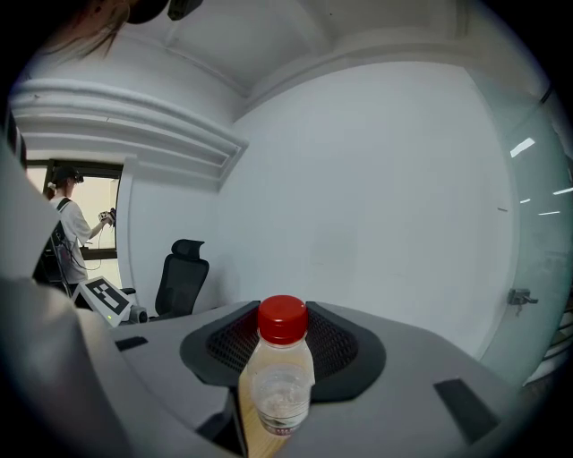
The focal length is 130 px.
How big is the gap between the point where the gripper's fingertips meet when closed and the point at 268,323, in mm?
28

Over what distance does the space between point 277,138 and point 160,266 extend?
5.314 ft

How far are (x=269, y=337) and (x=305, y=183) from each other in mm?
869

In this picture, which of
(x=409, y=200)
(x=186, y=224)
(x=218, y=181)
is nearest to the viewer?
(x=409, y=200)

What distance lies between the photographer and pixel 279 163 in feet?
3.133

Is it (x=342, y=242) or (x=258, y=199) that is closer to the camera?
(x=342, y=242)

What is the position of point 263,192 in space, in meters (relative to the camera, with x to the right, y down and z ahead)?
(-0.173, -0.330, 1.049)

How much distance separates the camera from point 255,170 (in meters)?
1.106

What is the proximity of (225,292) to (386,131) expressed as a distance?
6.442 feet

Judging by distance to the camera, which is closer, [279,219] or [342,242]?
[342,242]

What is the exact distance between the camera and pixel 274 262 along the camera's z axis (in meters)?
0.995

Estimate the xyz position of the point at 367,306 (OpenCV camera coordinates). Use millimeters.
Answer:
(450, 397, 626)

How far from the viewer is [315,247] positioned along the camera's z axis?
809mm

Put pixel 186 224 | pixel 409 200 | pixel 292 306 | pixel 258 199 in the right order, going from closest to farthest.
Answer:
1. pixel 292 306
2. pixel 409 200
3. pixel 258 199
4. pixel 186 224

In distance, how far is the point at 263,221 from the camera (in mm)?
1053

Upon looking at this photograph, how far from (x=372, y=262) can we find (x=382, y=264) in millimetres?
51

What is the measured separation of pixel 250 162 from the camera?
1.147m

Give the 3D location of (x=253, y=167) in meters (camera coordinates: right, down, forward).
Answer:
(-0.280, -0.589, 1.116)

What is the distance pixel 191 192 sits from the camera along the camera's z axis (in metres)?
1.226

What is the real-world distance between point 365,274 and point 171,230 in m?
1.656

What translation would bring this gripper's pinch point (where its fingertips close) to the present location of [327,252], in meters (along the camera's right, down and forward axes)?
(0.251, 0.056, 0.661)

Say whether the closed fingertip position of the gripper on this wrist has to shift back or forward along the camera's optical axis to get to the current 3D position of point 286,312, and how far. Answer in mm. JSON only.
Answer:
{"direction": "back", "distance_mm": 22}

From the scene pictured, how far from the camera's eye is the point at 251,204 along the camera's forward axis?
1.136 m

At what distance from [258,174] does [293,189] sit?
393 mm

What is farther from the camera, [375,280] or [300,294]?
[300,294]

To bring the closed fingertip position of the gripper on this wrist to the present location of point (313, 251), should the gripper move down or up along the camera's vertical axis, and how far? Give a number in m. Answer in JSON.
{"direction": "down", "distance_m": 0.056}

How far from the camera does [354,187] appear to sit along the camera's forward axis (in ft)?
2.196
